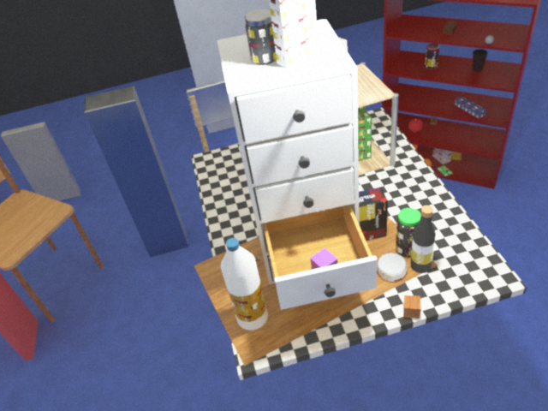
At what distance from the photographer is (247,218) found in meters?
1.698

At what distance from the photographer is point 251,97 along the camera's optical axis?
41.05 inches

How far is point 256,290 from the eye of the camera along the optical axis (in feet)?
4.199

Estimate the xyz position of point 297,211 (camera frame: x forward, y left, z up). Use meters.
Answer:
(1.286, -0.061, -0.017)

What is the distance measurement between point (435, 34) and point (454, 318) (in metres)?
1.419

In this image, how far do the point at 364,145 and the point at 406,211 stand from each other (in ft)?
1.457

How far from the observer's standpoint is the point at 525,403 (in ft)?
6.493

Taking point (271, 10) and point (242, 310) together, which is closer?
point (271, 10)

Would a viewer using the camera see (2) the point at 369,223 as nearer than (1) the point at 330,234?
No

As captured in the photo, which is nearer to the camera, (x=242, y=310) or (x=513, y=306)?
(x=242, y=310)

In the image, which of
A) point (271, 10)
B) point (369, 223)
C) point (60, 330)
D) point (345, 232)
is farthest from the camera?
point (60, 330)

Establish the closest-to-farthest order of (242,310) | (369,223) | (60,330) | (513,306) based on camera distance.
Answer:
(242,310), (369,223), (513,306), (60,330)

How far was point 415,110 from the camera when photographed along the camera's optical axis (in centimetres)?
280.0

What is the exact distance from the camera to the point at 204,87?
2.460 meters

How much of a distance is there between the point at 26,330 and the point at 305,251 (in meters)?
1.746

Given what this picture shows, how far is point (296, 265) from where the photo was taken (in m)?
1.335

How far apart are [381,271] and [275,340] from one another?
0.361 metres

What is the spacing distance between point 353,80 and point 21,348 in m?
2.108

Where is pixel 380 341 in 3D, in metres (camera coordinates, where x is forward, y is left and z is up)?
(2.265, -0.489, -0.622)

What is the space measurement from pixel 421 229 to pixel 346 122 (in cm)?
40.4

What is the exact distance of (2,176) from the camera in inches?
101.24

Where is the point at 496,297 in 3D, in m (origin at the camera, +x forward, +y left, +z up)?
(1.352, -0.610, -0.253)

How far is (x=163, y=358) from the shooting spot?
2.347 metres
